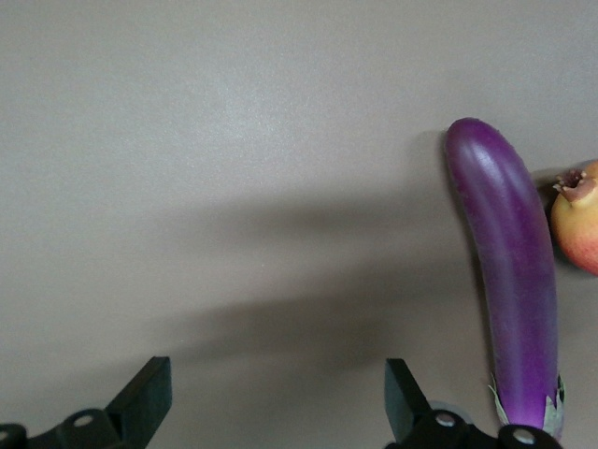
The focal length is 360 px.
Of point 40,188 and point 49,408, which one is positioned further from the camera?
point 49,408

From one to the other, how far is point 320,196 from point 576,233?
138 mm

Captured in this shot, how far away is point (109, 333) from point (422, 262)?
0.204 meters

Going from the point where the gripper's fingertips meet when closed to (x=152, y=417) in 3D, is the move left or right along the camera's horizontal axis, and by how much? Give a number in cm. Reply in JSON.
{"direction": "left", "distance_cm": 4.5}

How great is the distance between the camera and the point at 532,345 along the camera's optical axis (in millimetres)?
197

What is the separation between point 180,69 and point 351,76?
9.6 centimetres

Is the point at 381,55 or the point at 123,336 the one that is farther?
the point at 123,336

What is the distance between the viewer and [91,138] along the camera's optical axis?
0.670ft

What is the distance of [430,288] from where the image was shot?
0.234m

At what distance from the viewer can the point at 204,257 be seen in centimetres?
22.2

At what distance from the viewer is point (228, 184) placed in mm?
214

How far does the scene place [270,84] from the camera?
0.670 ft

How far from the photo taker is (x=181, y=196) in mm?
214

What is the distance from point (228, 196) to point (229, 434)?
0.163m

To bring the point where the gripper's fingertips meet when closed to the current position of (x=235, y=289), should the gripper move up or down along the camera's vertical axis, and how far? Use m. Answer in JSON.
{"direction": "up", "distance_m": 0.024}

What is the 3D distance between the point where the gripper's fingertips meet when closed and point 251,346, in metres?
0.076

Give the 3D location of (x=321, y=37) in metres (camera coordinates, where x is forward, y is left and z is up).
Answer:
(0.201, -0.011, 0.106)

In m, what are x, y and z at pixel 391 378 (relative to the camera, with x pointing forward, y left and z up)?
(0.137, -0.034, -0.057)

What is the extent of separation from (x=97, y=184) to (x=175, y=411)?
6.10 inches

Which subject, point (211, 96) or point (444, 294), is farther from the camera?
point (444, 294)

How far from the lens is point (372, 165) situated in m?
0.217

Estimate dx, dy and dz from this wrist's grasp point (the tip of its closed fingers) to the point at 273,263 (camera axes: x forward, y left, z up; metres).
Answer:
(0.061, 0.007, 0.041)

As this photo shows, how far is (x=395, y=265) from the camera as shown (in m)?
0.230

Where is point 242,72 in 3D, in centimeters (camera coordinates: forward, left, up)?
(20.2, 3.3, 8.7)

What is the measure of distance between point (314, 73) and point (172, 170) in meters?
0.099
